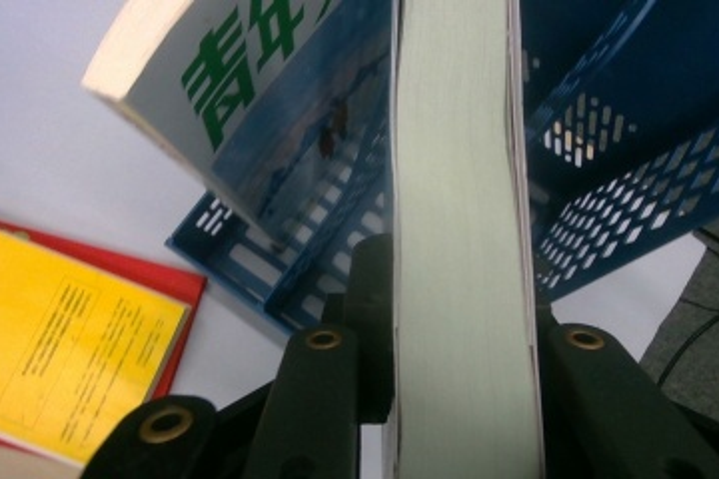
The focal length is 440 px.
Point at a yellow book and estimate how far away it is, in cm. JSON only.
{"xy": [52, 340], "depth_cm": 35.4}
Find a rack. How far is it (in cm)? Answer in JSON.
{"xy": [646, 180], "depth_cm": 28.1}
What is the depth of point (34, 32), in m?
0.416
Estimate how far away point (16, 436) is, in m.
0.342
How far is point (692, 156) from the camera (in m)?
0.243
